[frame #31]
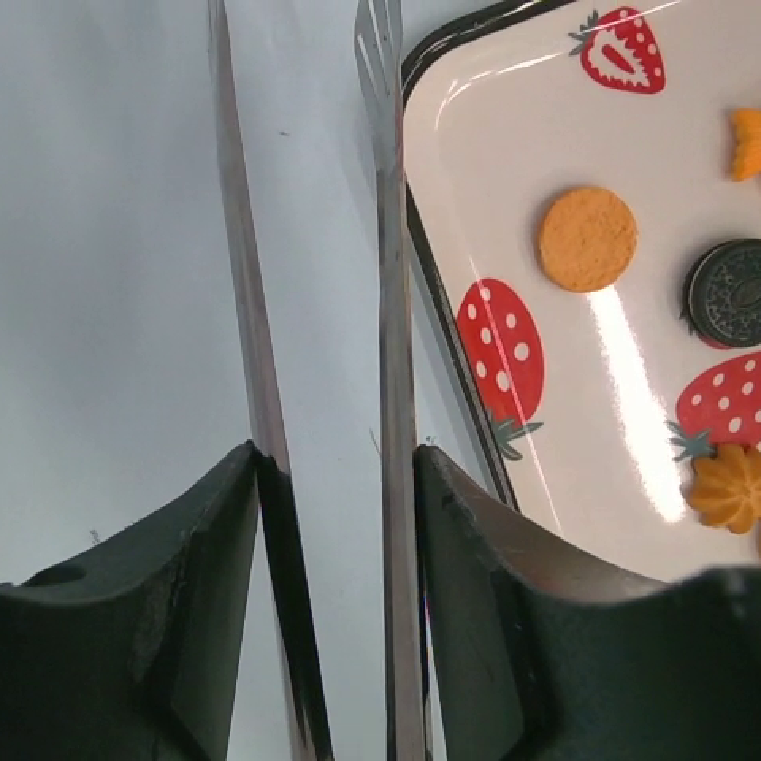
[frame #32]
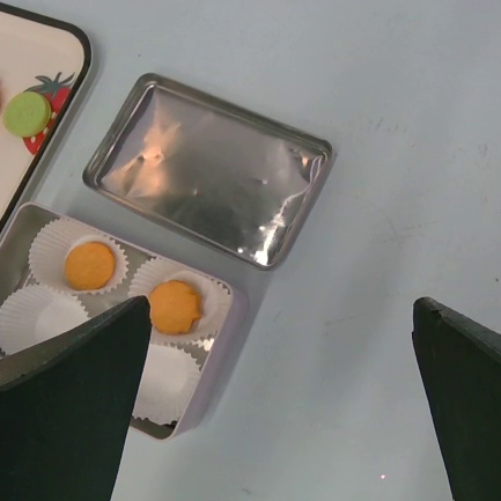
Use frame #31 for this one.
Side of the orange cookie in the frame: right.
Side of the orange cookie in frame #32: left.
